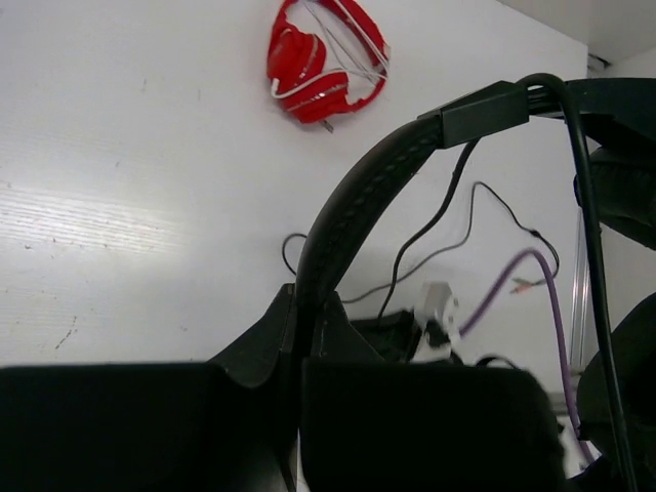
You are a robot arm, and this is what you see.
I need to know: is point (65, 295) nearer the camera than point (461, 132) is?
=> no
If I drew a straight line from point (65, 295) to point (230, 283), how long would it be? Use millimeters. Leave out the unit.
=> 184
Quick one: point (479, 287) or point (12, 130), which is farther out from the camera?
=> point (479, 287)
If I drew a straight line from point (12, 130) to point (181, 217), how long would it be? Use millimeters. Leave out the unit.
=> 196
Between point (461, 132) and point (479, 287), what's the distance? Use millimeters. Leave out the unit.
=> 628
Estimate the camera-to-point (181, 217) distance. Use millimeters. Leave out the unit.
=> 500
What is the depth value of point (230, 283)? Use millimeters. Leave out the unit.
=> 522
